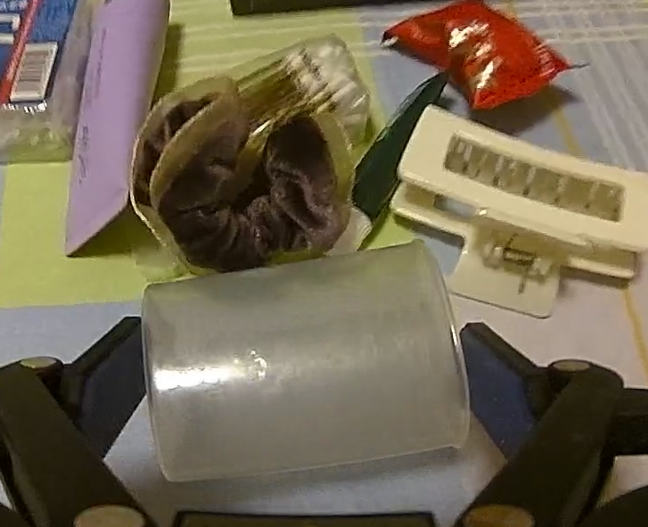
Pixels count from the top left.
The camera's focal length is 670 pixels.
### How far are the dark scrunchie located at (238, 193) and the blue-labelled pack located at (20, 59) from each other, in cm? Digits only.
11.2

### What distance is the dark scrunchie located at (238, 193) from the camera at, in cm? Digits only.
18.3

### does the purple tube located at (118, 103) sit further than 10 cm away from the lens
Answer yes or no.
Yes.

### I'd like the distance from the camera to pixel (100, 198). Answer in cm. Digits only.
20.9

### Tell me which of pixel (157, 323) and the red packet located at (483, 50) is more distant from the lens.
red packet located at (483, 50)

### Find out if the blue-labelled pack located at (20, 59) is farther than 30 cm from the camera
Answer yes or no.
No.

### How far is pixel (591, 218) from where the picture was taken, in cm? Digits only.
19.8

